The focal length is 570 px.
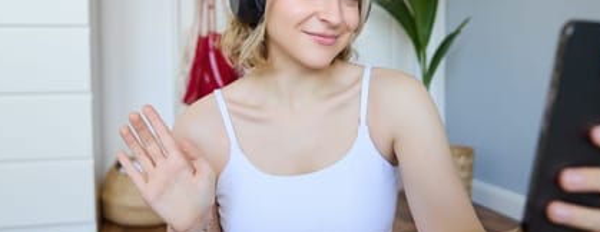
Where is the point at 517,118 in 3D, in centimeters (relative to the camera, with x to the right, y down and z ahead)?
(90, 1, 243)

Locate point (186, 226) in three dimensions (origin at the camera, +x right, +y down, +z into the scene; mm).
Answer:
(-131, 127, 656)

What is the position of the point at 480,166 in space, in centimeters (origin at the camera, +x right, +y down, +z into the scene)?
(84, 23, 272)

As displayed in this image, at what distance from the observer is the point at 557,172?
46 cm

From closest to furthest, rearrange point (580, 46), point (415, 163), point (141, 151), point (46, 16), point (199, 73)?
1. point (580, 46)
2. point (141, 151)
3. point (415, 163)
4. point (46, 16)
5. point (199, 73)

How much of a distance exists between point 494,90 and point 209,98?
2.00 metres

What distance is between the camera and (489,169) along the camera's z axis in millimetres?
2659

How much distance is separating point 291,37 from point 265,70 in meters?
0.11

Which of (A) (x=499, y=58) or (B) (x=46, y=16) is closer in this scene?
(B) (x=46, y=16)

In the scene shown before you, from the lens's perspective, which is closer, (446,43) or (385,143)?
(385,143)

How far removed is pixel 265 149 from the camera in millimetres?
778

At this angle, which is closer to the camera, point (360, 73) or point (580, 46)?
point (580, 46)

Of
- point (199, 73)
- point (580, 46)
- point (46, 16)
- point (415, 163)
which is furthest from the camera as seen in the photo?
point (199, 73)

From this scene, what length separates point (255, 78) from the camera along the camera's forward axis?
2.73ft

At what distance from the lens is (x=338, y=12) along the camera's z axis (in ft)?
2.35

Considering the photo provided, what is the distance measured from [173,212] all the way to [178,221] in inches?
0.5

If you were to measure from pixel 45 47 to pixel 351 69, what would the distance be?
1633 millimetres

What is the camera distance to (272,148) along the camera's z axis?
78 centimetres

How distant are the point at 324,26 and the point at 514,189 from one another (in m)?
2.05

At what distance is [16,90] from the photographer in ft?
6.82

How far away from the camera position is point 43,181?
2.16 m

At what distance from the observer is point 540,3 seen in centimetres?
225

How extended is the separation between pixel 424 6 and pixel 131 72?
141 cm
